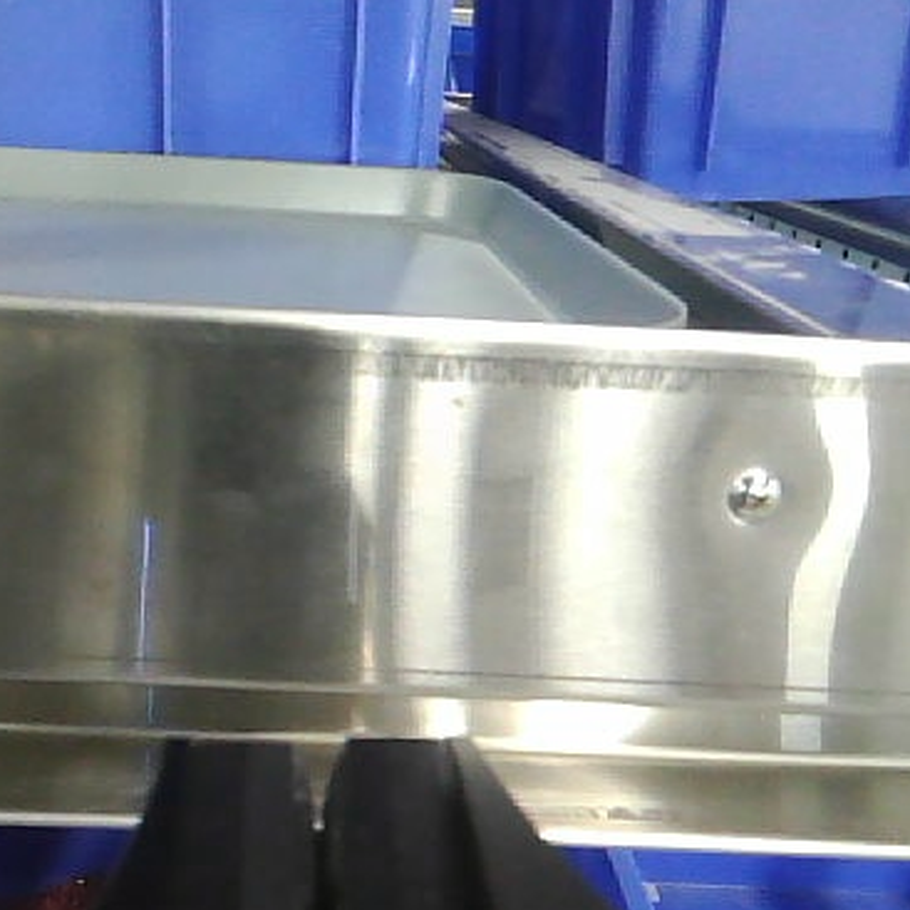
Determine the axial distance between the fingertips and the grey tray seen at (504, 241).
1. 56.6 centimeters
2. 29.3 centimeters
2
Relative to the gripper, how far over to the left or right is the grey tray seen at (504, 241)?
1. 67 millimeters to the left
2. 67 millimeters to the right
2
